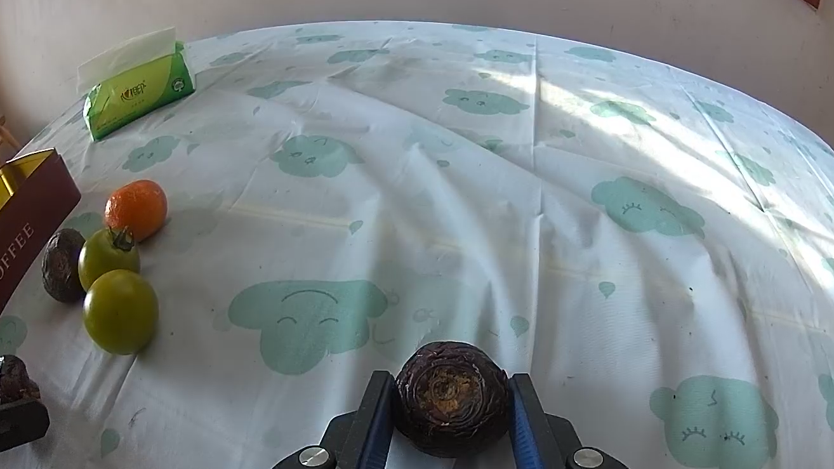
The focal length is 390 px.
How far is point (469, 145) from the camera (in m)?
0.23
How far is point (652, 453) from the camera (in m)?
0.11
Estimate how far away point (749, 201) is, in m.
0.21
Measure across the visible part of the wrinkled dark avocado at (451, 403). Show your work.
Physical size ≈ 3.4 cm
Edge pixels: (445, 456), (459, 342)
Size in the image = √((459 - 445)² + (456 - 342)²) = 115 px
